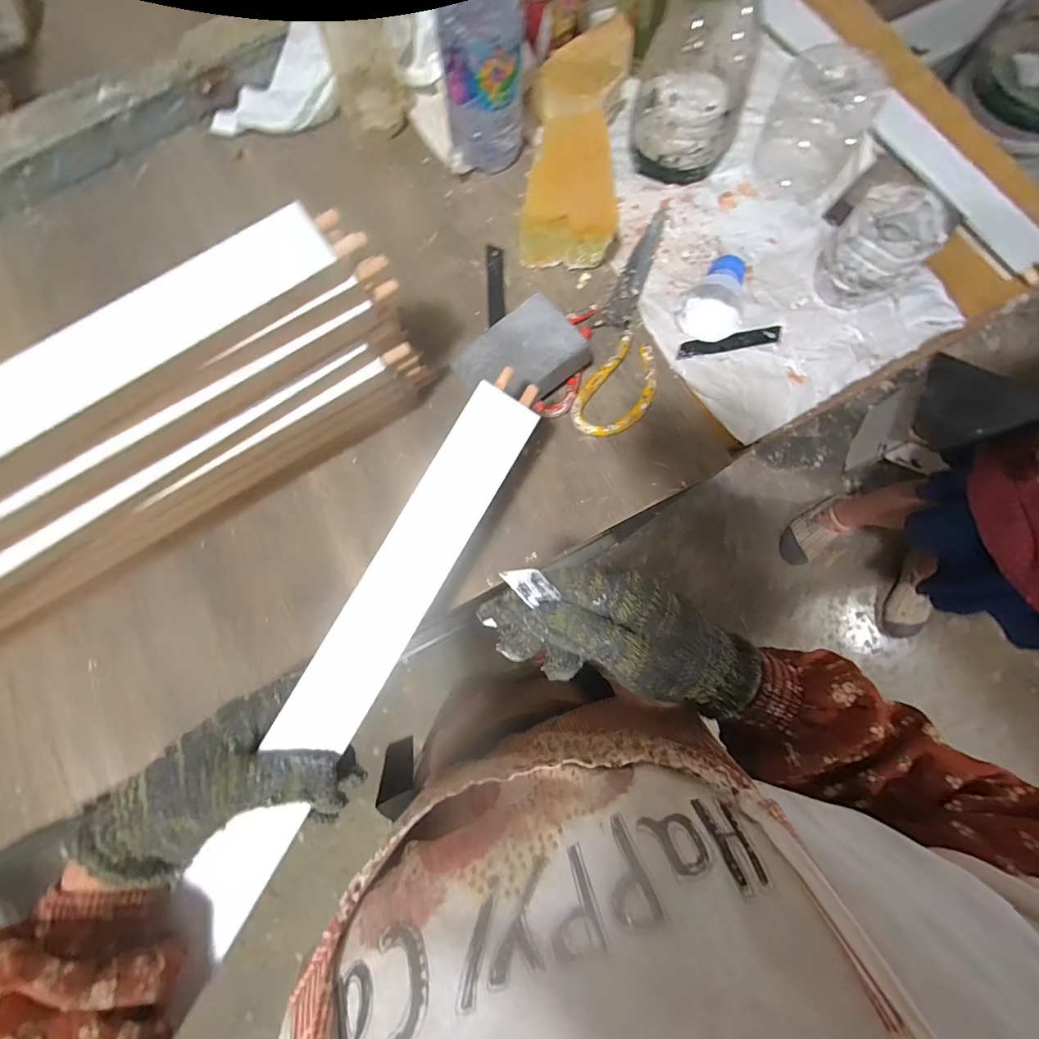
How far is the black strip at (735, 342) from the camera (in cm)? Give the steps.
Edge pixels: (677, 352), (781, 334)
Actual span ≈ 9.9 cm
Span in pixels = √((781 − 677)² + (352 − 334)²) = 106 px
Focal length ≈ 460 px
Depth = focal length × actual span / span in pixels = 460 × 9.9 / 106 = 43.0 cm
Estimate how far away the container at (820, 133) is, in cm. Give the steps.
Edge pixels: (850, 46), (775, 197)
Actual span ≈ 15.6 cm
Span in pixels = √((850 − 775)² + (197 − 46)²) = 169 px
Depth = focal length × actual span / span in pixels = 460 × 15.6 / 169 = 42.5 cm
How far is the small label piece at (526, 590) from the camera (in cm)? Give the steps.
Edge pixels: (499, 574), (560, 599)
Actual span ≈ 3.6 cm
Span in pixels = √((560 − 499)² + (599 − 574)²) = 66 px
Depth = focal length × actual span / span in pixels = 460 × 3.6 / 66 = 25.1 cm
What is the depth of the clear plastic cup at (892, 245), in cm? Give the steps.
Edge pixels: (929, 189), (831, 305)
Actual span ≈ 13.3 cm
Span in pixels = √((929 − 831)² + (305 − 189)²) = 152 px
Depth = focal length × actual span / span in pixels = 460 × 13.3 / 152 = 40.2 cm
